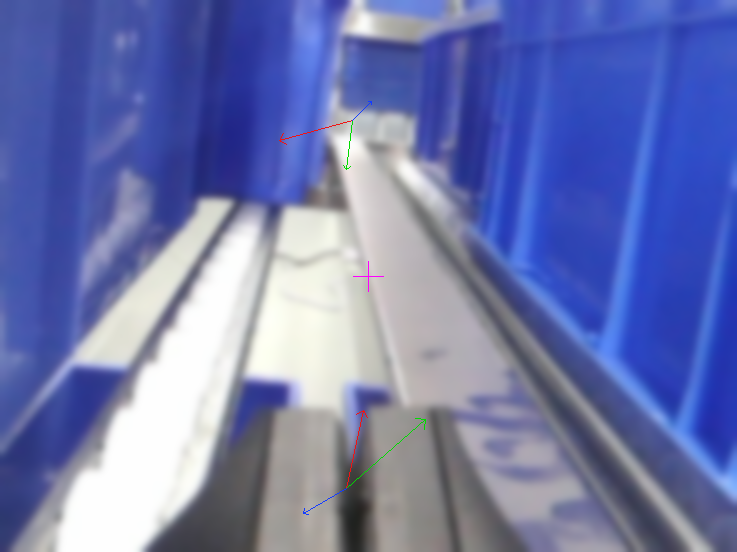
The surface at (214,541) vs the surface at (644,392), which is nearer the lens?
In the depth comparison of the surface at (214,541) and the surface at (644,392), the closer one is the surface at (214,541).
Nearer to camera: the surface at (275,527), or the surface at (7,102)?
The surface at (275,527) and the surface at (7,102) differ in depth, and the closer of them is the surface at (275,527).
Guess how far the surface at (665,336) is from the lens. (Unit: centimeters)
The surface at (665,336) sits 27.4 centimeters from the camera.
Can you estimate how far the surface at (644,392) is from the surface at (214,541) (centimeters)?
Going straight from the surface at (214,541) to the surface at (644,392) covers 22.5 centimeters.
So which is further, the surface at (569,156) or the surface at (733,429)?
Of the surface at (569,156) and the surface at (733,429), the camera is farther from the surface at (569,156).
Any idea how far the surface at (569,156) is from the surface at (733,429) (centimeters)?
The surface at (569,156) and the surface at (733,429) sit about 16.8 centimeters from each other.
